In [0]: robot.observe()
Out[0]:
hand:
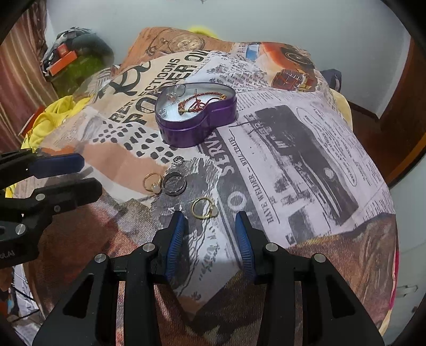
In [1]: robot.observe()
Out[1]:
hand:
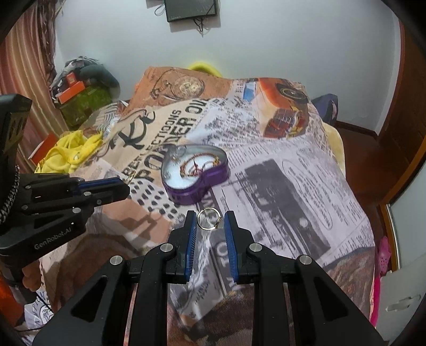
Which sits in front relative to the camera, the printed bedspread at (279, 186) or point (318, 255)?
Point (318, 255)
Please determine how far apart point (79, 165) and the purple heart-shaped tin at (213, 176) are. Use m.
~0.526 m
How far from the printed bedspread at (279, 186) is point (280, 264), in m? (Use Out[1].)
~0.168 m
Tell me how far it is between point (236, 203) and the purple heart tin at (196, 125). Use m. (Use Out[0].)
~0.084 m
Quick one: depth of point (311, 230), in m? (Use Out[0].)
~0.104 m
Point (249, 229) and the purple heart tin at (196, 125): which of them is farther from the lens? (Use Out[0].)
The purple heart tin at (196, 125)
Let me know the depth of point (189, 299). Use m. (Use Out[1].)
~0.127 m
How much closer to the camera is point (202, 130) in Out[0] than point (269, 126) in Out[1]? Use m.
0.176 m
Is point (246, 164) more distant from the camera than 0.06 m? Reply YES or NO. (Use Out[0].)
YES
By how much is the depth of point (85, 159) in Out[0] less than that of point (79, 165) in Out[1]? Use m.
0.318 m
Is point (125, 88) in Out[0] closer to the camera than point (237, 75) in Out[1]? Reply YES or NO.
YES
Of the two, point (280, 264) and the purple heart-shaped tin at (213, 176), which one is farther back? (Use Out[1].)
The purple heart-shaped tin at (213, 176)
